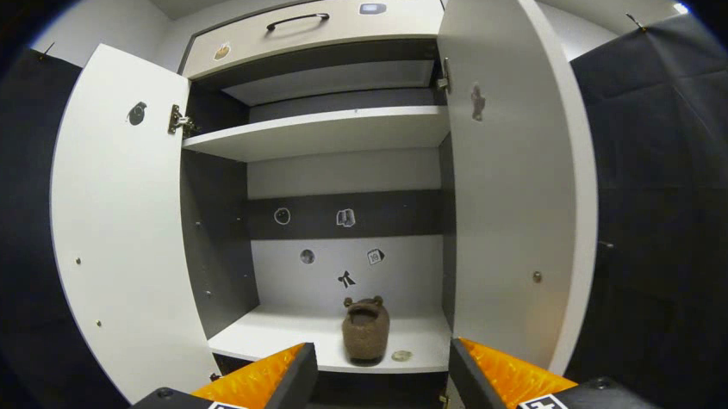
[INFO] range the white shelf near (x=271, y=337) to the surface at (x=578, y=98): 63.1 centimetres
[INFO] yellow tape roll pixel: No yellow tape roll in this image
[INFO] the surface at (x=346, y=379) camera range: 56.8 centimetres
[INFO] which nearer the surface at (x=544, y=232) or the surface at (x=513, y=288): The surface at (x=544, y=232)
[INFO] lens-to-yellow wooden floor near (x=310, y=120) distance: Not found
